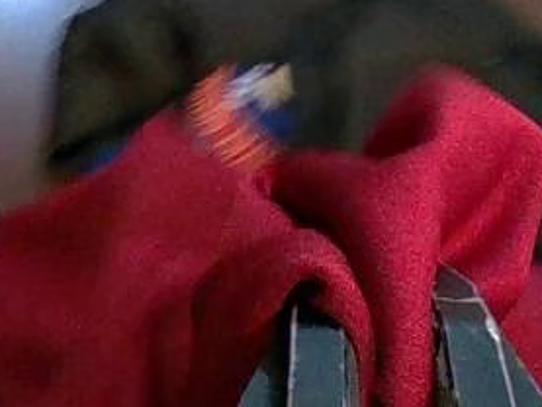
3D distance between point <404, 224> and the red cloth at <394, 212> ... 0.002 metres
the red cloth at <394, 212> z-depth ... 0.092 metres
measured distance point <102, 380> to point <437, 190> ... 0.069 metres
